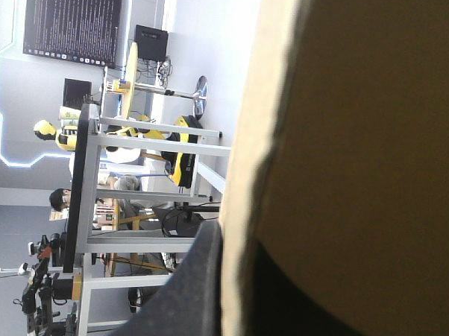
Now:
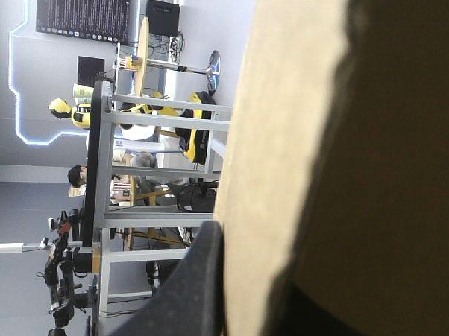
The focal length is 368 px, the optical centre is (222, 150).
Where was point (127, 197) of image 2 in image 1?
[110, 221]
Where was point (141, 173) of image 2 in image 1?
[125, 197]
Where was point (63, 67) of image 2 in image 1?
[48, 89]
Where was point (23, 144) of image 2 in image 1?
[4, 166]
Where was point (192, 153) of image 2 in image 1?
[178, 176]
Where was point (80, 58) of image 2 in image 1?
[66, 80]
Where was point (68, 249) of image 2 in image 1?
[47, 275]
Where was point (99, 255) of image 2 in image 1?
[80, 282]
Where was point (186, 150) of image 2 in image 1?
[172, 173]
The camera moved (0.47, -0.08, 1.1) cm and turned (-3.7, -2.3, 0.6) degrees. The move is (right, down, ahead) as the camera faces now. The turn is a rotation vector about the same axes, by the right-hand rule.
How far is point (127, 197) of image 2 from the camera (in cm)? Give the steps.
Same point in image 1: (110, 221)
Lens distortion: small
Without the rotation = (110, 221) rotated by (3.7, 2.3, -0.6) degrees = (128, 197)
Shift in x = 128 - 127 = 1 px, too small to triangulate
Estimated depth ≈ 332.7 cm
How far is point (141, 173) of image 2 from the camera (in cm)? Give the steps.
Same point in image 1: (125, 197)
Lens distortion: small
Without the rotation = (125, 197) rotated by (3.7, 2.3, -0.6) degrees = (142, 174)
Shift in x = 142 - 141 = 1 px, too small to triangulate
Estimated depth ≈ 293.2 cm
